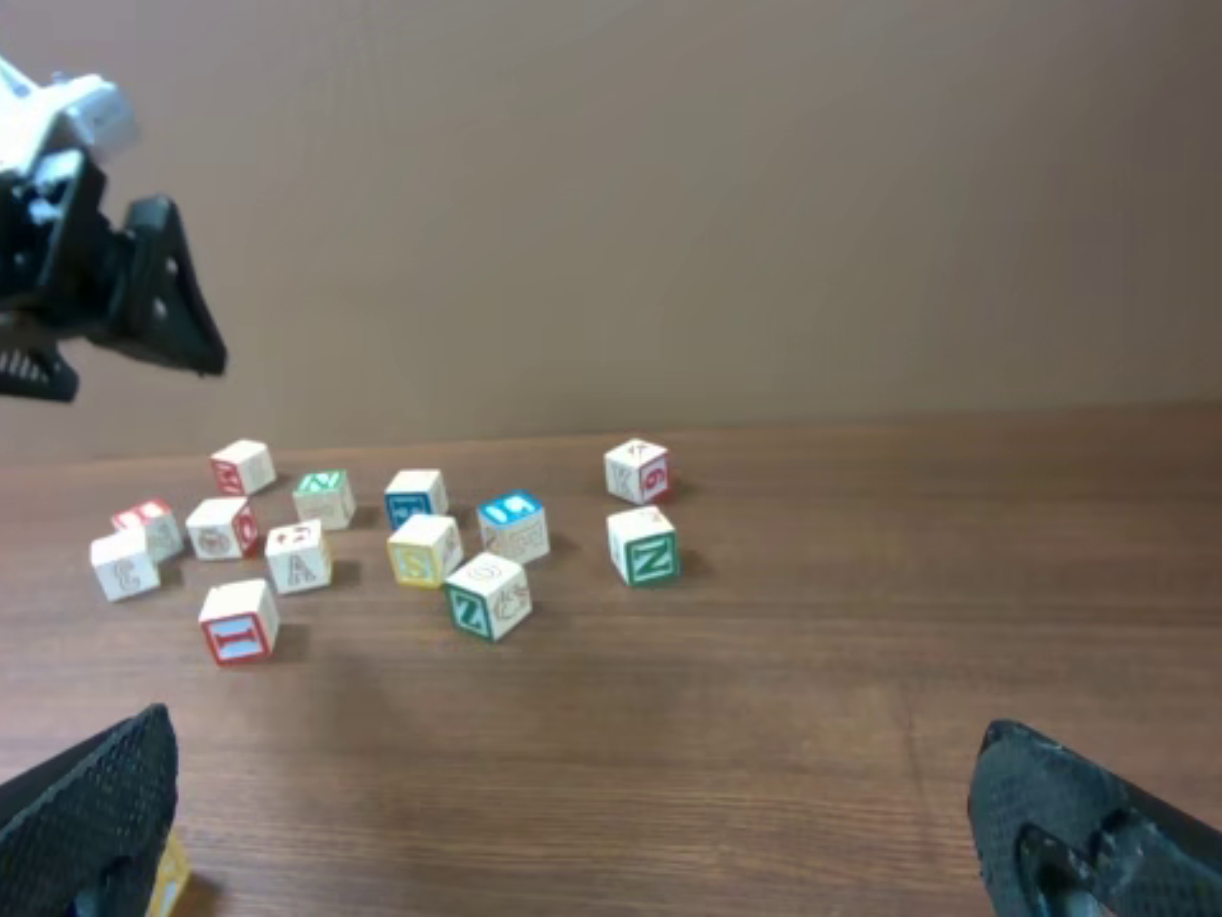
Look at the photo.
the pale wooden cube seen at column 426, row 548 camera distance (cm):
46.2
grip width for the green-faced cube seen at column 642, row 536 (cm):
3.4
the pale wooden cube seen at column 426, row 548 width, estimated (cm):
4.3
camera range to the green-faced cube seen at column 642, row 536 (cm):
44.3
